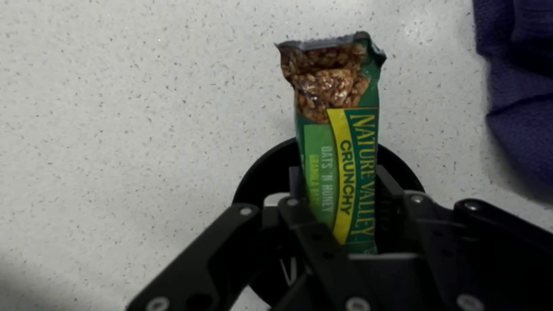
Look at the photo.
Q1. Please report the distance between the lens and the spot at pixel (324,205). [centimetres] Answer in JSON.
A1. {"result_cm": 15.7}

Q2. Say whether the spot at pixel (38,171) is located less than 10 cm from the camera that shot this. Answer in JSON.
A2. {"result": false}

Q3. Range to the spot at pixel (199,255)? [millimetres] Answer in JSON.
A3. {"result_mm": 96}

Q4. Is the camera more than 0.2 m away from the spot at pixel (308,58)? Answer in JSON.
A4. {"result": false}

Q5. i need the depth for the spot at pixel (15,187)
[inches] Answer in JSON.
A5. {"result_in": 10.7}

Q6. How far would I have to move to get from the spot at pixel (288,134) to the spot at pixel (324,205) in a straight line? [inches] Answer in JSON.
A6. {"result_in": 3.9}

